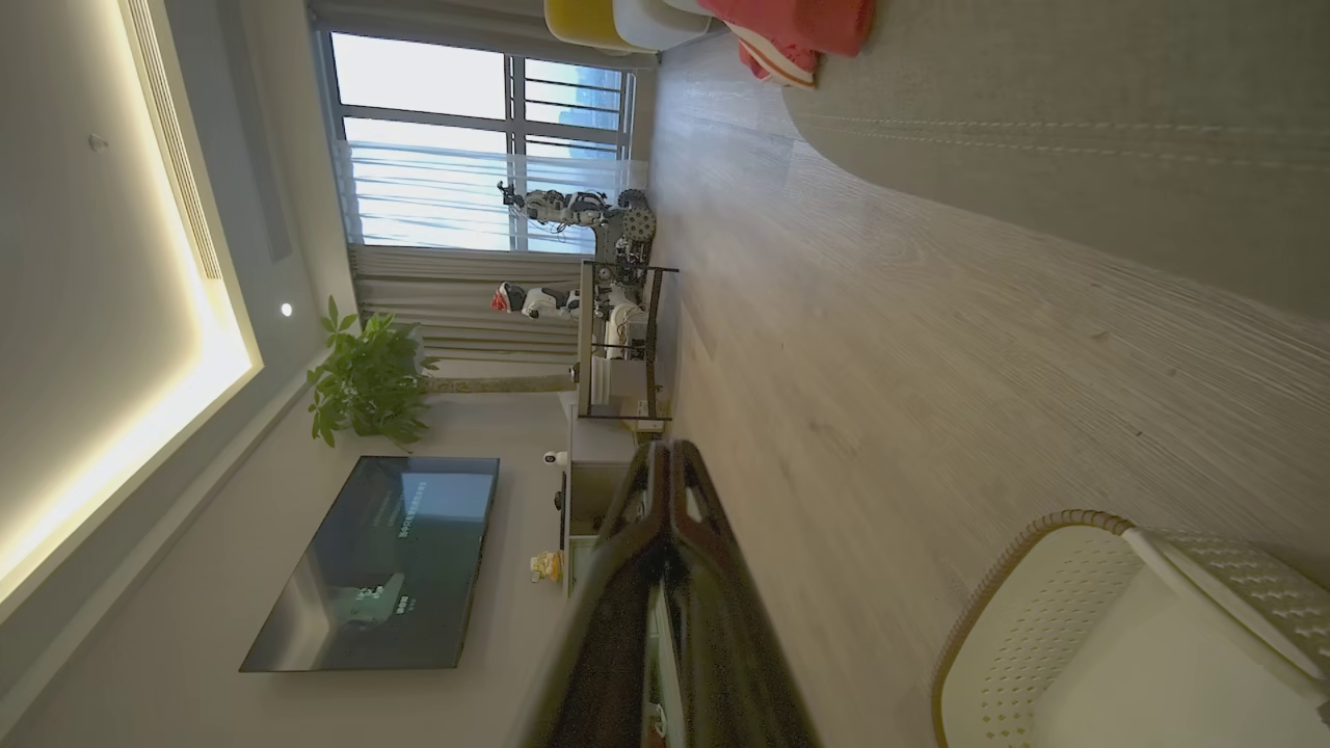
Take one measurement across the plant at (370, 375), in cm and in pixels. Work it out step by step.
Physical span ~ 76.4 cm
Edges: (310, 369), (426, 382)
Span in pixels = sqrt((426 - 310)**2 + (382 - 369)**2) = 117 px
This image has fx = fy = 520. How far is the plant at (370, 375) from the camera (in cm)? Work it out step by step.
Distance = focal length * physical span / span in pixels = 520 * 76.4 / 117 = 339.6 cm
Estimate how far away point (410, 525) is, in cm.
253.7
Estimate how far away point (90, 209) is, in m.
2.31
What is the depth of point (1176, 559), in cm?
30.5
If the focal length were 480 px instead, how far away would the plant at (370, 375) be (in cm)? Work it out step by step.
Distance = focal length * physical span / span in pixels = 480 * 76.4 / 117 = 313.4 cm
